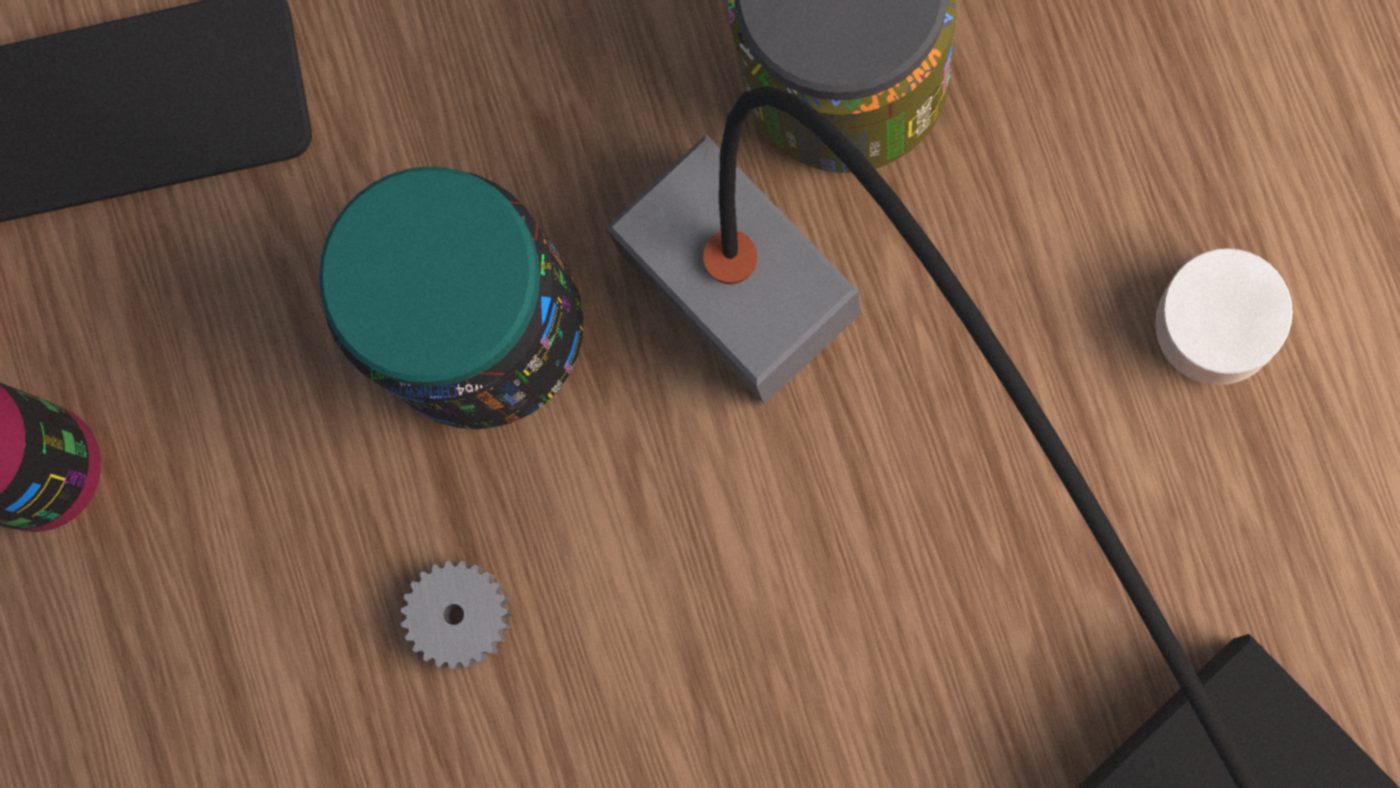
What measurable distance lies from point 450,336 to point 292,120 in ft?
0.577

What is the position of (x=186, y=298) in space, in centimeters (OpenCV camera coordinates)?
(-21.1, -3.9, 99.1)

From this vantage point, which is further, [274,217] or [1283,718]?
[274,217]

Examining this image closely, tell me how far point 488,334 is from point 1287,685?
0.319 meters

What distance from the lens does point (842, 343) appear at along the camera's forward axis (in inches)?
38.03

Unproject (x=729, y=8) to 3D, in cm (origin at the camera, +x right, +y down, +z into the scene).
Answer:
(1.1, -14.2, 88.7)

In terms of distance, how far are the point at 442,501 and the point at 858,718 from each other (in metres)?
0.187

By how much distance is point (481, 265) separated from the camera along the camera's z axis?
0.863m

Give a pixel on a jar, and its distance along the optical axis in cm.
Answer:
(451,297), 86.2 cm

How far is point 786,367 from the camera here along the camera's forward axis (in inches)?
36.64

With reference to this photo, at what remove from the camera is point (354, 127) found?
995 millimetres

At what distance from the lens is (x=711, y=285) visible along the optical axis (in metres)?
0.918

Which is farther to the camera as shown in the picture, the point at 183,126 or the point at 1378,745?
the point at 183,126

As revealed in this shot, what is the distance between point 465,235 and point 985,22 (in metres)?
0.249

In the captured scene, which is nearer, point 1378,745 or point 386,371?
point 386,371

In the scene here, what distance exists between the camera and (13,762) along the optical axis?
969mm

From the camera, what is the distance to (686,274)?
3.016 feet

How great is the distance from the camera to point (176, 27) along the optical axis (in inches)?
39.31
